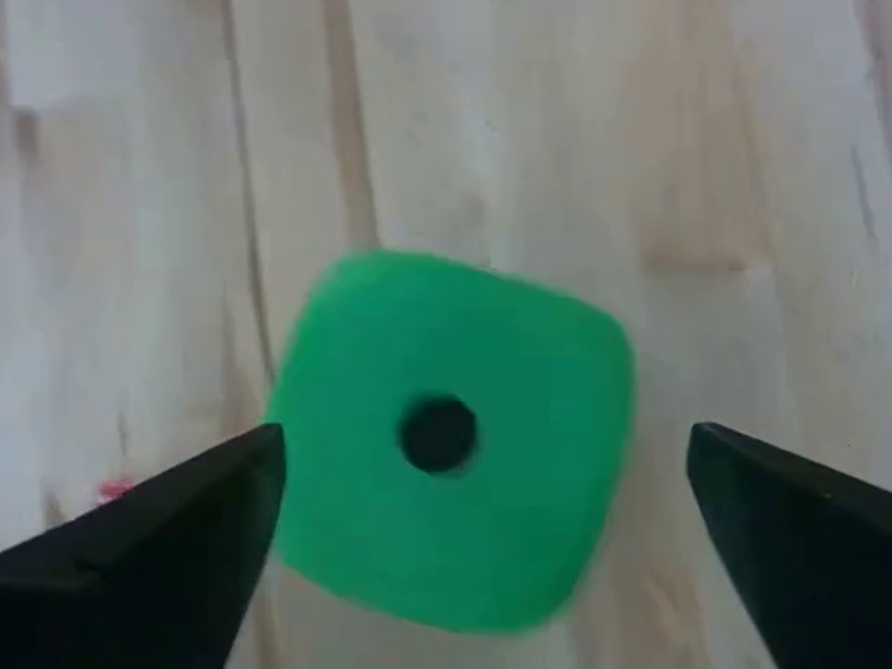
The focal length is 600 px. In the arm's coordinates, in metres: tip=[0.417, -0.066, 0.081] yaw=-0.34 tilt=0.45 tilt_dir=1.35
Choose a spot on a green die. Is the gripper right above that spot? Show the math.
Green die: pixel (454, 398)
Going straight down, the gripper lands at: (489, 439)
Offset right in the picture ≈ -0.007 m
Offset up in the picture ≈ 0.008 m
Picture right, in the arm's axes = (cos(yaw), sin(yaw)) = (cos(-0.34), sin(-0.34)) = (0.943, -0.333)
Picture up, in the arm's axes = (-sin(yaw), cos(yaw)) = (0.333, 0.943)
Move = offset right × picture right + offset up × picture up = -0.007 × (0.943, -0.333) + 0.008 × (0.333, 0.943) = (-0.004, 0.010) m
New position = tip + move = (0.417, -0.066) + (-0.004, 0.010) = (0.413, -0.056) m
Length of the move = √((-0.004)² + 0.010²) = 0.011 m
Lined up (within 0.02 m)? 0.011 < 0.02, so yes
